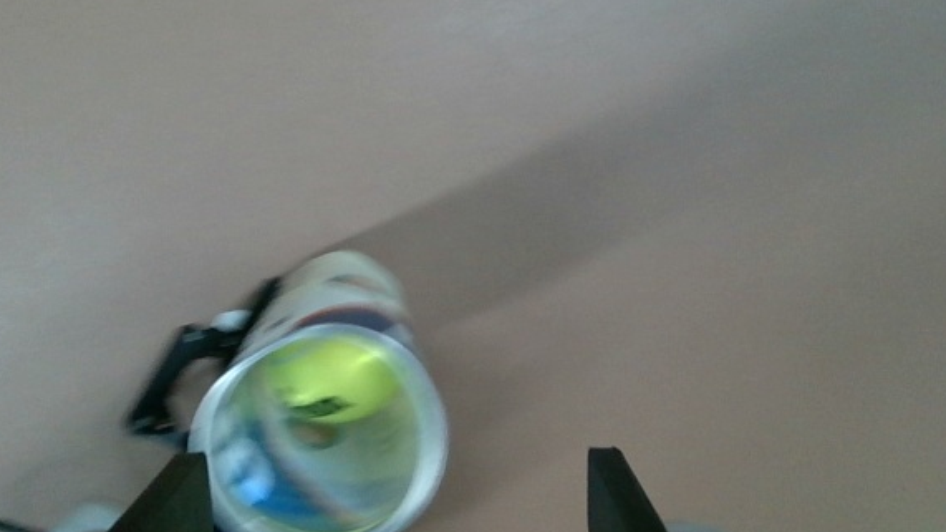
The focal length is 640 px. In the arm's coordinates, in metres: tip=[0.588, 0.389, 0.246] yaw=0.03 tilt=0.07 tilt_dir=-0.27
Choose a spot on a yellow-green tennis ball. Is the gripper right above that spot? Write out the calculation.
Yellow-green tennis ball: pixel (330, 378)
Going straight down, the gripper lands at: (398, 345)
Gap right in the image ≈ -0.029 m
Gap up in the image ≈ -0.018 m
Image right, in the arm's axes = (cos(yaw), sin(yaw)) = (cos(0.03), sin(0.03)) = (1.000, 0.030)
Image up, in the arm's axes = (-sin(yaw), cos(yaw)) = (-0.030, 1.000)
Move = gap right * image right + gap up * image up = -0.029 * (1.000, 0.030) + (-0.018) * (-0.030, 1.000) = (-0.028, -0.019) m
Target = tip + move = (0.588, 0.389) + (-0.028, -0.019) = (0.560, 0.370) m
Distance to move = sqrt((-0.028)^2 + (-0.019)^2) = 0.034 m
Lined up (within 0.02 m)? 0.034 >= 0.02, so no
